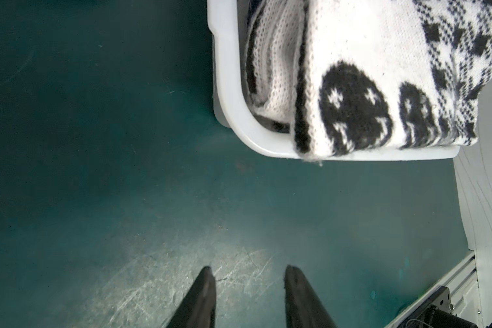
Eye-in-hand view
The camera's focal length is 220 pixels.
forward reach from the gripper tips to the black-and-white knitted folded scarf located at (358, 52) = 9 centimeters
the black-and-white knitted folded scarf located at (358, 52) lateral side vs the fingertips = right
the black-and-white knitted folded scarf located at (358, 52) height off gripper centerline, wrist view = up: 8 centimeters
